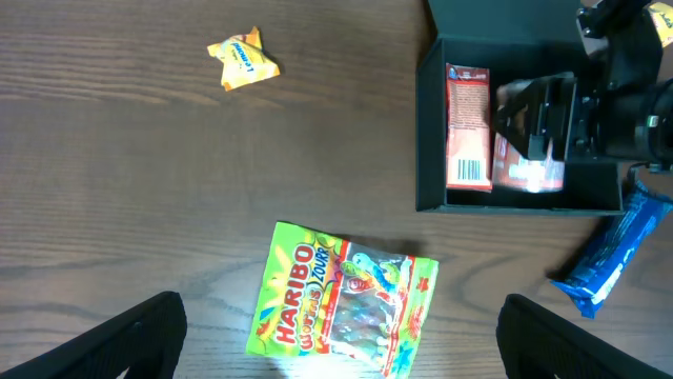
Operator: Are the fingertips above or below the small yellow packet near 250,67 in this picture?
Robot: below
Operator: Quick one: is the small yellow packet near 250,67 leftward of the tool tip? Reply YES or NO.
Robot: YES
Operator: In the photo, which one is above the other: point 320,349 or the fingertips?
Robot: the fingertips
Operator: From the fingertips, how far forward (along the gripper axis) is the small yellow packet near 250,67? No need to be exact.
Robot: 33 centimetres
